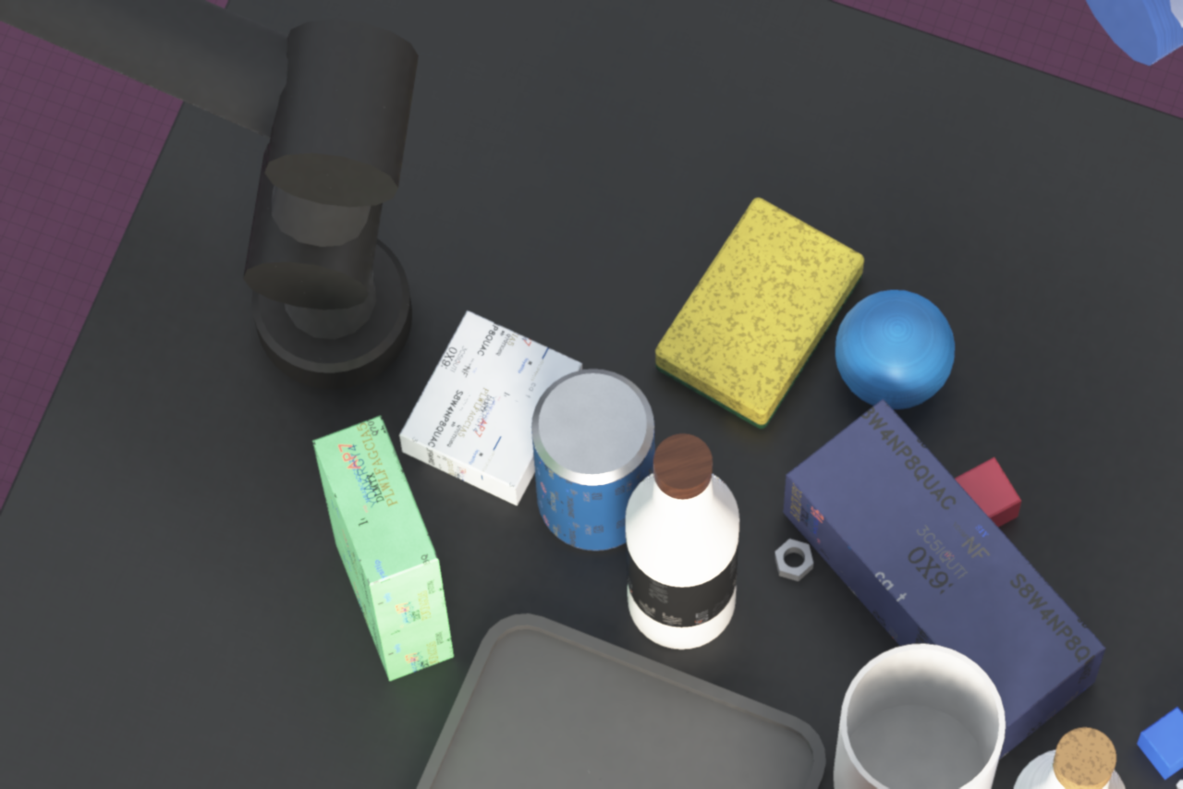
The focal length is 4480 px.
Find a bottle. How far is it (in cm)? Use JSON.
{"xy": [682, 547], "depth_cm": 233.4}
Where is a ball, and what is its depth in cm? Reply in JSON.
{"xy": [895, 349], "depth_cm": 247.1}
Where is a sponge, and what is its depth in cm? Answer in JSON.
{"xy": [759, 312], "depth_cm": 251.9}
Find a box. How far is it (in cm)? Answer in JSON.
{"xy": [384, 547], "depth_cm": 231.8}
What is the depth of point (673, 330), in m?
2.52
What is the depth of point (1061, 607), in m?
2.42
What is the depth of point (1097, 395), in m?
2.53
